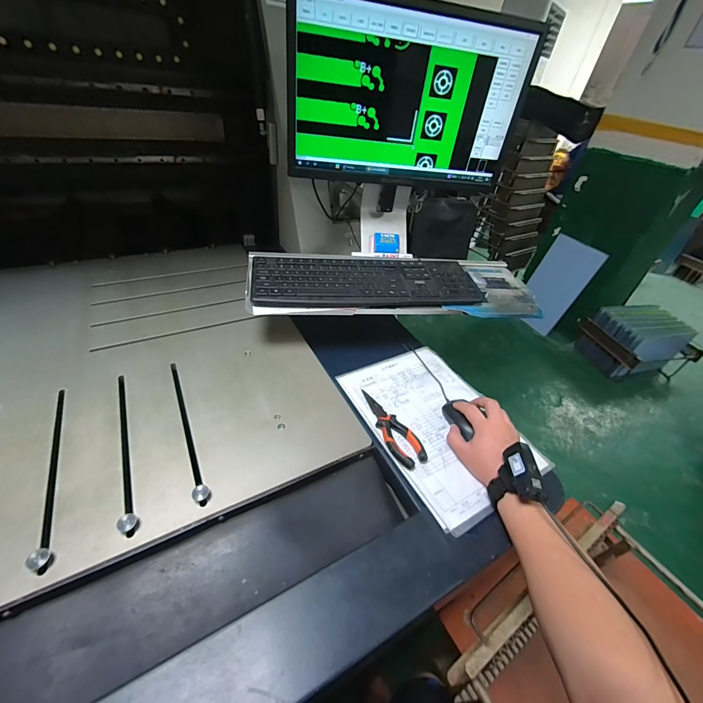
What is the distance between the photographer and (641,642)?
0.270m

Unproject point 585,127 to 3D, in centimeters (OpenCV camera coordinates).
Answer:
(132.6, -126.9, 186.1)

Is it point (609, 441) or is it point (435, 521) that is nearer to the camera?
point (435, 521)

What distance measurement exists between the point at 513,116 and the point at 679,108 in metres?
1.738

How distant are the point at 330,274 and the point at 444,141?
1.119 ft

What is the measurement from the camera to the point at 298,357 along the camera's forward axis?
62.9 centimetres

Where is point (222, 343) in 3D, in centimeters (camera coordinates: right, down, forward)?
(-24.8, -1.5, 63.4)

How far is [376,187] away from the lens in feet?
2.399

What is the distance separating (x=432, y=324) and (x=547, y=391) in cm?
81.6

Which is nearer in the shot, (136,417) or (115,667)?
(115,667)

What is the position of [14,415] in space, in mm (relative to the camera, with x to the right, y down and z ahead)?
(-489, 93, 477)

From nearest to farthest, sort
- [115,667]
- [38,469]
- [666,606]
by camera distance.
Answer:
1. [115,667]
2. [38,469]
3. [666,606]

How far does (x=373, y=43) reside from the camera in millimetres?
530

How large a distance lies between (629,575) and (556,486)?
470 millimetres

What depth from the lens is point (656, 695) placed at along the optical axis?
0.786ft

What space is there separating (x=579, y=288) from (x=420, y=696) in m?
2.361

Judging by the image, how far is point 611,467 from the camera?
1.558 m

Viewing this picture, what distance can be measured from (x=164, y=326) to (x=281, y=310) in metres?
0.263

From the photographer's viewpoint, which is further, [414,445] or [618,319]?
[618,319]

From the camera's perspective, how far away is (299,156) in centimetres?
61.1

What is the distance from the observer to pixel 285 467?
0.458m

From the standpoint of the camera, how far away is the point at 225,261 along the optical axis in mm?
890

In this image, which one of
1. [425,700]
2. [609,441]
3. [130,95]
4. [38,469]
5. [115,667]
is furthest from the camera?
[609,441]
